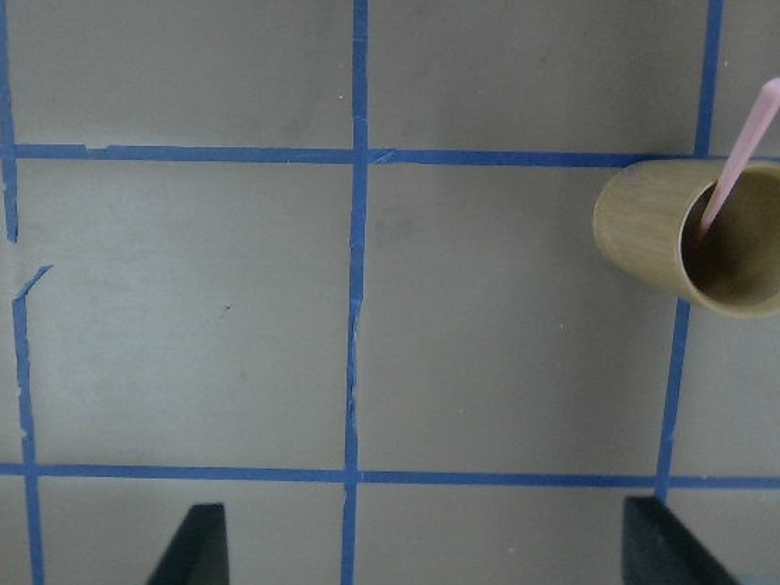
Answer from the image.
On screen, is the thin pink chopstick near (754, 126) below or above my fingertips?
Above

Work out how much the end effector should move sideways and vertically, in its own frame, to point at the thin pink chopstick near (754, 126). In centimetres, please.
Right: 14.5 cm and up: 11.1 cm

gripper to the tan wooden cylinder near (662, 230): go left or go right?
Right

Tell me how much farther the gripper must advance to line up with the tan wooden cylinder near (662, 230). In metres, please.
0.198 m

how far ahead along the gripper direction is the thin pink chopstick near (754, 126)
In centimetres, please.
11.7 cm

